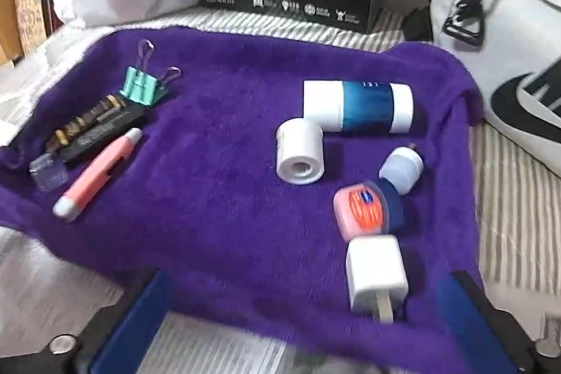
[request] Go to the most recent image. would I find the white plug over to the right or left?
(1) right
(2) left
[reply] (1) right
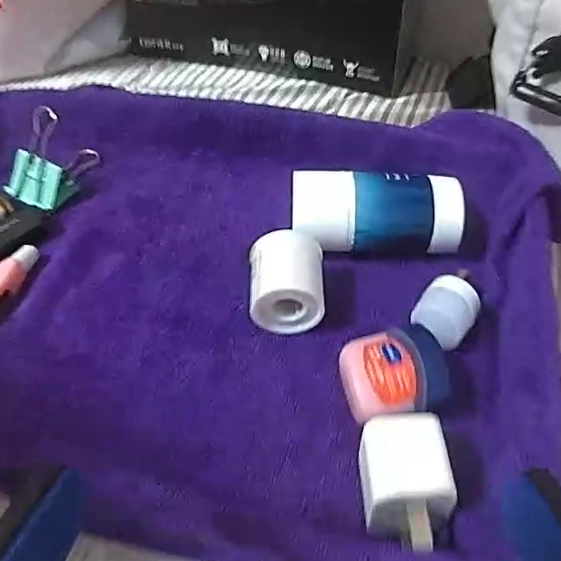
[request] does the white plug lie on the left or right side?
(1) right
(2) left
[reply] (1) right
